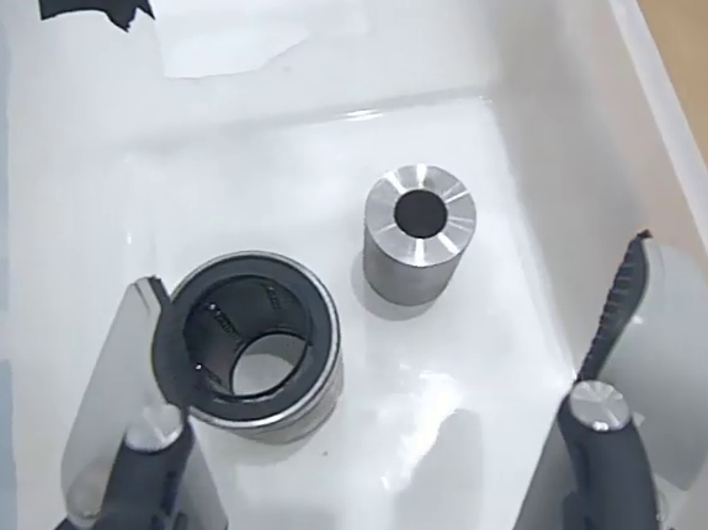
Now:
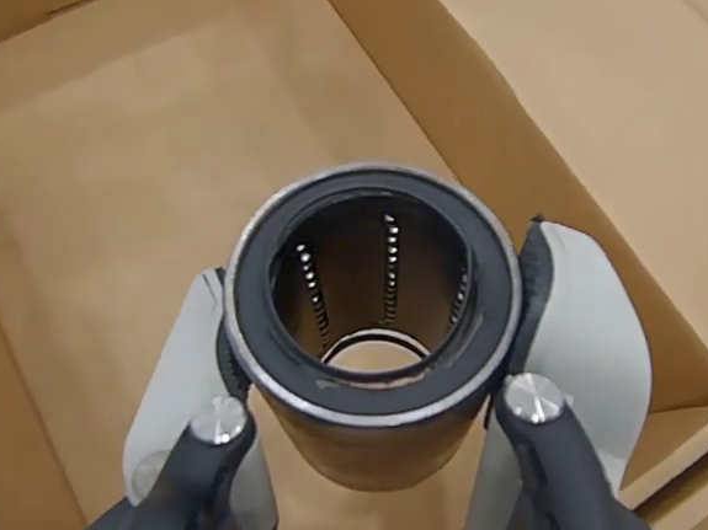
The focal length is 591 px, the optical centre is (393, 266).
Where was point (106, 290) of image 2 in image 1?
hidden
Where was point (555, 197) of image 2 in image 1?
out of view
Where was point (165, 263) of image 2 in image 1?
hidden
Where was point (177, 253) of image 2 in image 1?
hidden
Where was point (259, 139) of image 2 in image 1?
out of view
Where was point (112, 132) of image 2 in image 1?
out of view
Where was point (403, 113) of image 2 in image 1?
out of view
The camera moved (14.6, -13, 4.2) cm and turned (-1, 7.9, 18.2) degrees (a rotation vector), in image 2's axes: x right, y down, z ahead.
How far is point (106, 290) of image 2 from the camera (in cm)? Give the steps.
Same point in image 1: hidden, so can't triangulate
Estimated depth ≈ 24.4 cm
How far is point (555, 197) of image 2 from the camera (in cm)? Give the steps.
Same point in image 1: out of view, so can't triangulate
Estimated depth ≈ 21.9 cm
